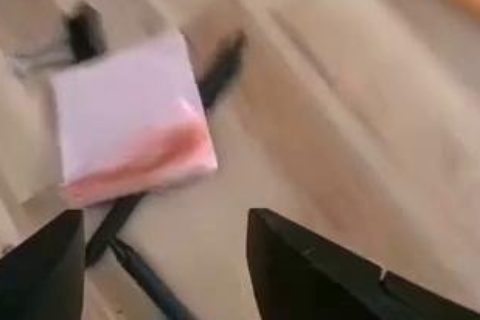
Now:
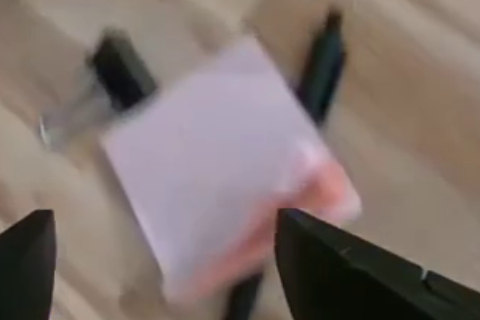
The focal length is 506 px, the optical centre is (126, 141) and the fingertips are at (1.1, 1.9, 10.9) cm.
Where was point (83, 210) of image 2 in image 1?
[21, 127]
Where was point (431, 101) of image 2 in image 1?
[286, 112]
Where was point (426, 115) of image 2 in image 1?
[280, 120]
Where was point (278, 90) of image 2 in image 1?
[188, 77]
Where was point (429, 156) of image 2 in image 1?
[274, 146]
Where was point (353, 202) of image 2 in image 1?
[212, 161]
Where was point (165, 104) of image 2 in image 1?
[107, 65]
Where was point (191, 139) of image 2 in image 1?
[117, 94]
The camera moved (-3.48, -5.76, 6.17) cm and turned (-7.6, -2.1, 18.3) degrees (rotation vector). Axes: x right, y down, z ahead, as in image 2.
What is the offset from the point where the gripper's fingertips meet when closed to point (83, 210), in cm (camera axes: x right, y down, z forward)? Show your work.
In image 1: (21, 127)
Lens distortion: small
Without the rotation = (21, 127) rotated by (7.6, 2.1, -18.3) degrees = (29, 92)
Disparity in y = 92 - 210 = -118 px
Pixels from centre = 92 - 141 = -49 px
Depth = (focal length * move down - pixels from centre * move ahead) / disparity = (506 * (-5.76) - (-49) * 6.17) / (-118) = (-2914.56 - (-302.33)) / (-118) = -2612.23 / (-118) = 22.1 cm
Right of the camera = (x - centre x) * depth / focal length = (83 - 126) * 22.1 / 506 = -1.9 cm
Down from the camera = (y - centre y) * depth / focal length = (210 - 141) * 22.1 / 506 = 3.0 cm
From the fingertips = (right, down, depth) - fingertips = (-1.9, 3.0, 22.1) - (1.1, 1.9, 10.9) = (-3.0, 1.1, 11.2) cm
Between the fingers? no
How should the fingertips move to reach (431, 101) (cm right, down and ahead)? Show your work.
In image 1: (286, 112)
Lens distortion: small
Without the rotation = (286, 112) rotated by (7.6, 2.1, -18.3) degrees = (282, -10)
Disparity in x = 282 - 431 = -149 px
Pixels from centre = 282 - 126 = 156 px
Depth = (focal length * move right - pixels from centre * move ahead) / disparity = (506 * (-3.48) - 156 * 6.17) / (-149) = (-1760.88 - 962.52) / (-149) = -2723.4 / (-149) = 18.3 cm
Right of the camera = (x - centre x) * depth / focal length = (431 - 126) * 18.3 / 506 = 11.0 cm
Down from the camera = (y - centre y) * depth / focal length = (101 - 141) * 18.3 / 506 = -1.4 cm
From the fingertips = (right, down, depth) - fingertips = (11.0, -1.4, 18.3) - (1.1, 1.9, 10.9) = (9.9, -3.3, 7.4) cm
Between the fingers? no
